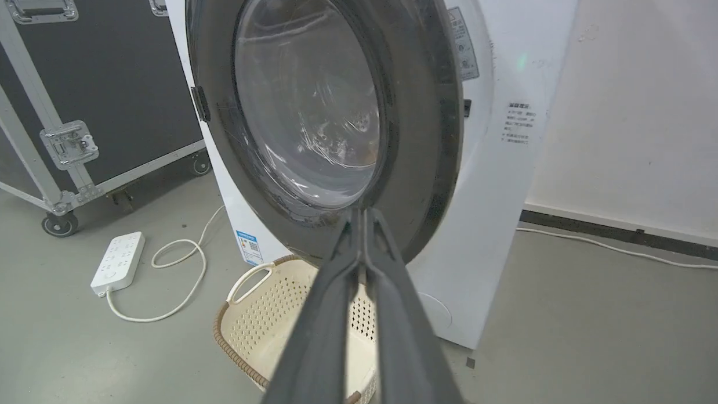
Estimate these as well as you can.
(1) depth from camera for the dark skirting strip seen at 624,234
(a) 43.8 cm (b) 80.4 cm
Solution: b
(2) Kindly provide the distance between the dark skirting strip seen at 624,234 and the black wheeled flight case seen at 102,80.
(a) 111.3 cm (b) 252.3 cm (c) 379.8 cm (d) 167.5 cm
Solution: d
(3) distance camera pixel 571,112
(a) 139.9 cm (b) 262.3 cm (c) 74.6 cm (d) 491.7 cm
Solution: c
